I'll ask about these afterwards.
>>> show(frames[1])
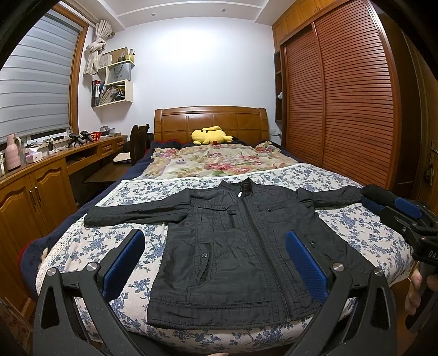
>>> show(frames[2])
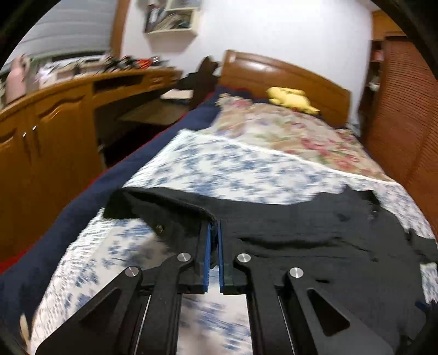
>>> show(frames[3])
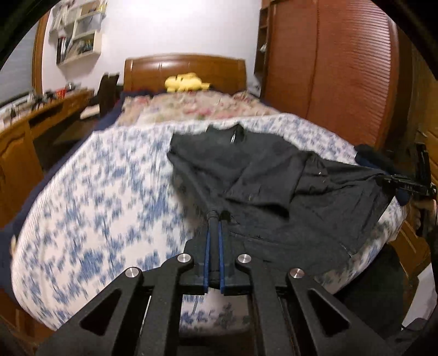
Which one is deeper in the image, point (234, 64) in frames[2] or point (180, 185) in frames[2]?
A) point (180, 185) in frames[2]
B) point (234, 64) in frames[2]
B
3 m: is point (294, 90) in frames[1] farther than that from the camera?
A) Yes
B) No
B
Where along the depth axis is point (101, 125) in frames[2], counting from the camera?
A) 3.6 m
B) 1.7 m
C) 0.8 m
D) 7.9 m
C
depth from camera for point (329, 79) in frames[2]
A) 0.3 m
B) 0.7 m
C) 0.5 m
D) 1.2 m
D
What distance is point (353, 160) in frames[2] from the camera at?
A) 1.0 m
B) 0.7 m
B
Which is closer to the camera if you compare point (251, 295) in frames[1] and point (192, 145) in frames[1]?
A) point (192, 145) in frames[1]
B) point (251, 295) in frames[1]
B
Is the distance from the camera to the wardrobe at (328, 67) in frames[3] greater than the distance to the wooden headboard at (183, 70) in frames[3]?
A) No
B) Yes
A
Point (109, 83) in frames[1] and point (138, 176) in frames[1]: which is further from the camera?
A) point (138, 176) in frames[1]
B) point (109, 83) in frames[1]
B
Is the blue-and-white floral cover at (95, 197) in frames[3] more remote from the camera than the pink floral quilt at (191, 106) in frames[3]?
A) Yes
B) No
B
